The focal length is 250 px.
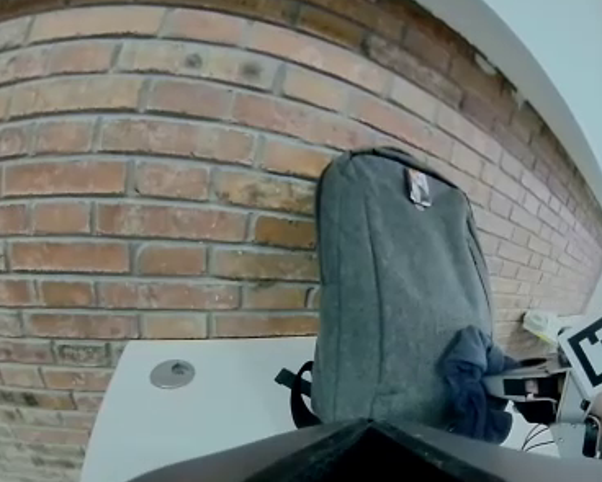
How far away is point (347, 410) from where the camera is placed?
195 mm

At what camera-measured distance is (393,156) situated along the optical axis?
14.88 inches

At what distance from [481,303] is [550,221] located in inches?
31.08

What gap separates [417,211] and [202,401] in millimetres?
409

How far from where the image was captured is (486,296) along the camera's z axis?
0.889 feet

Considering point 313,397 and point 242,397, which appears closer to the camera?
point 313,397

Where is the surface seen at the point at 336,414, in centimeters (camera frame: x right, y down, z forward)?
(2.7, 16.6, 19.8)

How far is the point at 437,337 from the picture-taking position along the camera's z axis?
21.8cm

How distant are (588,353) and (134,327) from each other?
23.60 inches

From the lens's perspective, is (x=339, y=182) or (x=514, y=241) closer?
(x=339, y=182)

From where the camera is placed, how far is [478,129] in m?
0.474

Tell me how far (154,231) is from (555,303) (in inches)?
63.28

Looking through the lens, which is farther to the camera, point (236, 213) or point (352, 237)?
point (236, 213)

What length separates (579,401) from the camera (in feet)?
0.299

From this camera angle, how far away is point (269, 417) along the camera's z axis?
0.876ft

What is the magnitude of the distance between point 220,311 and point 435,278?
0.352 m

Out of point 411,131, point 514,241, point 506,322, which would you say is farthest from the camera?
point 506,322

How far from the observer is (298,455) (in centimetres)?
6.2

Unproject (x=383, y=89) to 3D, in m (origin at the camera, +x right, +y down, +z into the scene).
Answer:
(0.131, -0.279, 0.410)

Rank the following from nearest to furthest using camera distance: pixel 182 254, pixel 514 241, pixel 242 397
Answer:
pixel 242 397
pixel 182 254
pixel 514 241

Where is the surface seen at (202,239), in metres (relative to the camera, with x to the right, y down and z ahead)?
(-0.154, -0.006, 0.394)

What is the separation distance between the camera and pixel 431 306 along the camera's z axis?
0.236 m

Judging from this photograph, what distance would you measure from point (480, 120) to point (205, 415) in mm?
761
